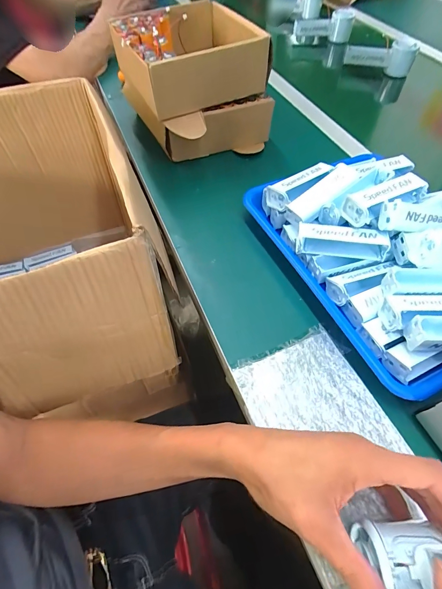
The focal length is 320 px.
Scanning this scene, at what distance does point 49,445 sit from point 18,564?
0.113 m

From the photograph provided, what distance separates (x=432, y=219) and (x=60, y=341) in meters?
0.419

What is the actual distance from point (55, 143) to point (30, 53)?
0.938 ft

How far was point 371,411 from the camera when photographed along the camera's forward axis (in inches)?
12.38

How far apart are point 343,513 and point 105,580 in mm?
272

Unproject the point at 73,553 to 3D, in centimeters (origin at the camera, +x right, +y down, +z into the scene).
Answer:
(-15.7, 27.6, 34.3)

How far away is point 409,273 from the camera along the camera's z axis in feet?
1.119

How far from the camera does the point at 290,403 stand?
31.7 cm

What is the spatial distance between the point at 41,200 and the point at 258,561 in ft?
2.785

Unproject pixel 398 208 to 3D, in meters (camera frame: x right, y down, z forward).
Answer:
(0.191, -0.093, 0.346)

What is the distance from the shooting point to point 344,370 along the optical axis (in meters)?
0.336

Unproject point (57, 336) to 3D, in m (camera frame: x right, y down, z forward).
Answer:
(-0.162, 0.041, 0.318)

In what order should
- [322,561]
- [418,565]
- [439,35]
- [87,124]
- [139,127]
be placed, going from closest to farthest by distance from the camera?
1. [418,565]
2. [322,561]
3. [87,124]
4. [139,127]
5. [439,35]

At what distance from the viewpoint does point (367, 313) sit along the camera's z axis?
0.348 metres

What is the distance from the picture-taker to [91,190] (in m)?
0.646

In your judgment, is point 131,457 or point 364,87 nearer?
point 131,457

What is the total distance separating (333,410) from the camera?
0.314 meters

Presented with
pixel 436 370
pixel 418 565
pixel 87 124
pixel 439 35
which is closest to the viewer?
pixel 418 565

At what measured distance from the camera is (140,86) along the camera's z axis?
1.749 ft

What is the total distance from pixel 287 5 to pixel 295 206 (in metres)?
1.351

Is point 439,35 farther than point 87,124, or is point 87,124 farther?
point 439,35

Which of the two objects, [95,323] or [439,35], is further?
[439,35]

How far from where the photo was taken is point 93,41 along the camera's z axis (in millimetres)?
726
